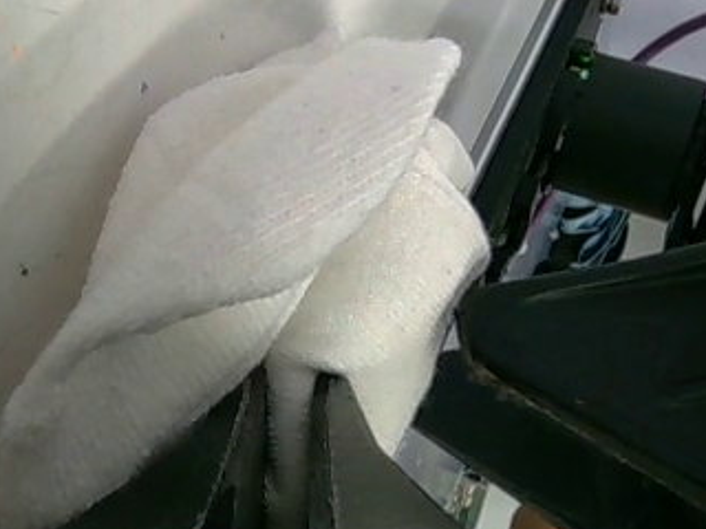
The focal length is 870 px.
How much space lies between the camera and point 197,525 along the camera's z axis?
0.262 ft

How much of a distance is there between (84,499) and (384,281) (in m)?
0.059

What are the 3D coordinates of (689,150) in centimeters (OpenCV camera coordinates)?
(13.7, -4.6, 35.7)

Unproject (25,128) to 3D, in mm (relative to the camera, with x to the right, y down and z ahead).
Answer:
(-30, -13, 79)

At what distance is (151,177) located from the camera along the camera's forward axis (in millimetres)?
98

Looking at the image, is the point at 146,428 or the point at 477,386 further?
the point at 477,386

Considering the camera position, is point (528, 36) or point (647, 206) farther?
point (647, 206)

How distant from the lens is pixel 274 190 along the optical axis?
10.3cm

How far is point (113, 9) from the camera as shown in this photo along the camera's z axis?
8.6cm

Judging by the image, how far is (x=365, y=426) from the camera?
0.114m

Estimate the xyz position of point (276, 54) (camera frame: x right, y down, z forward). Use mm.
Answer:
(-11, -30, 125)

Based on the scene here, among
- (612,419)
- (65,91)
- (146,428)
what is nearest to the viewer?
(65,91)

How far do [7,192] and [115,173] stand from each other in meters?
0.018

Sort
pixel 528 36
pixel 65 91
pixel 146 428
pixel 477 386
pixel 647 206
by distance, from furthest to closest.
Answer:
pixel 647 206 > pixel 528 36 > pixel 477 386 > pixel 146 428 > pixel 65 91

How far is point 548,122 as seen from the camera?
1.192 feet

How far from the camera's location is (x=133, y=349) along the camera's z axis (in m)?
0.104

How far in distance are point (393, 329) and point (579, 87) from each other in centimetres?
25.4

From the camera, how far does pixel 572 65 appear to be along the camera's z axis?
0.370 m

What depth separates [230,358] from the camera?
11.7 cm

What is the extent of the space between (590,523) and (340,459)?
0.106 m

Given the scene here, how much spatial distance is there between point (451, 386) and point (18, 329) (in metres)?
0.117

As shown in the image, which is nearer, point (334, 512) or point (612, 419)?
point (334, 512)
